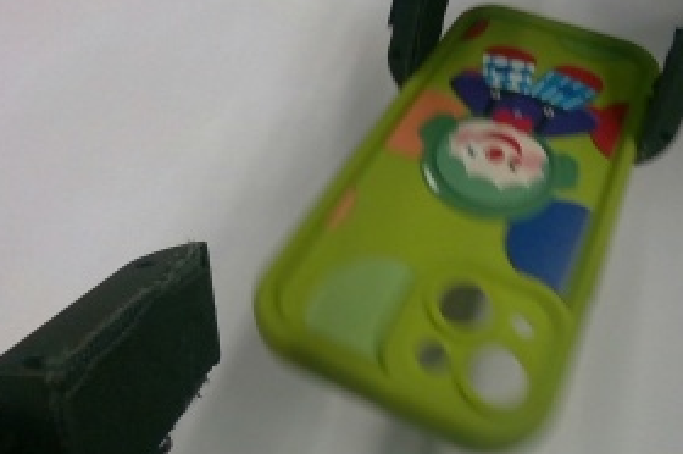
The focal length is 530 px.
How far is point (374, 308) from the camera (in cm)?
12.2
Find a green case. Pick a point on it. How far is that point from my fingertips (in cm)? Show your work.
Where the fingertips would meet: at (472, 257), depth ≈ 11.2 cm
Green case: at (430, 281), depth ≈ 12.6 cm
Forward = object depth − fingertip depth = 12.6 − 11.2 = 1.4 cm
Right of the fingertips ≈ -0.9 cm
Down from the fingertips ≈ 0.7 cm
Distance = √(forward² + right² + down²) = √(1.4² + (-0.9)² + 0.7²) = 1.8 cm
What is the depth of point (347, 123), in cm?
25.9
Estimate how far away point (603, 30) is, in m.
0.306
